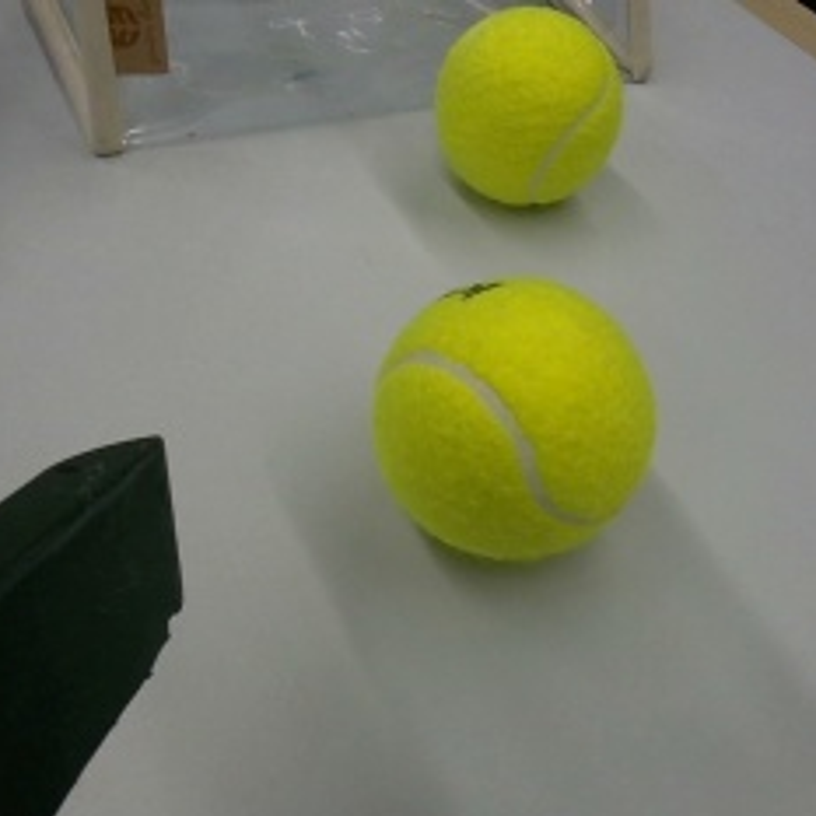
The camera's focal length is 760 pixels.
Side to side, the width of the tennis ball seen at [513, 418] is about 6.1 centimeters.
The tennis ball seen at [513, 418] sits 15.2 centimeters from the camera.
